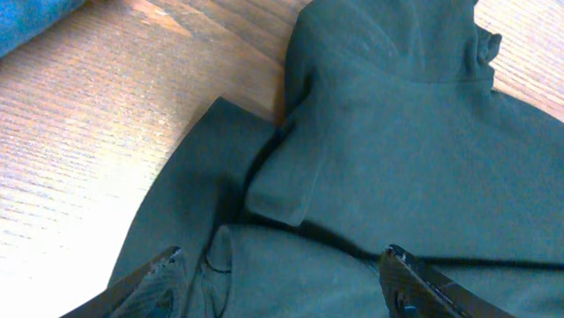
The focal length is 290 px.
depth at the blue garment @ (x=28, y=16) (centimeters) ... 13
depth at the plain black garment @ (x=410, y=160) (centimeters) ... 25
lateral and vertical TCP move to the blue garment @ (x=28, y=16) (centimeters; positive means right and down) ... -11, -7
side offset from the gripper to the plain black garment @ (x=410, y=160) (centimeters; positive means right) ... 11
